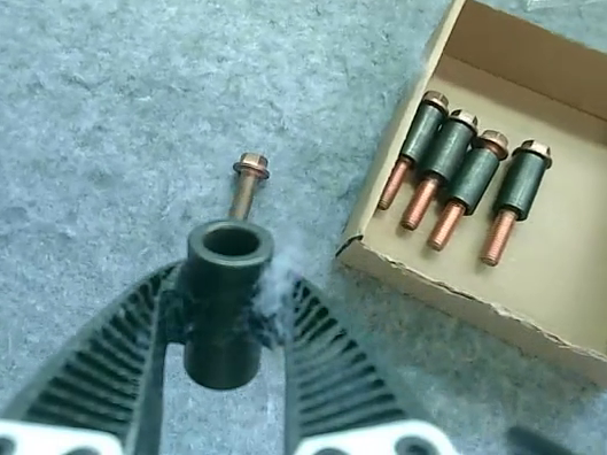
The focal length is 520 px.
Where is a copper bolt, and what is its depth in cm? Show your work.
Pixel: (502, 225)
Opposite edges: (486, 264), (509, 209)
Size in pixels = √((509 - 486)² + (264 - 209)²) = 60 px
Physical size ≈ 3.3 cm
Depth = focal length · physical size / size in pixels = 520 · 3.3 / 60 = 28.6 cm
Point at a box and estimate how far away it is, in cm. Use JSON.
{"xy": [532, 84], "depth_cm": 31.2}
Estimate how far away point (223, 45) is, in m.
0.319
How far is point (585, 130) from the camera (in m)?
0.309
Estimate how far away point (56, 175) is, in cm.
28.4
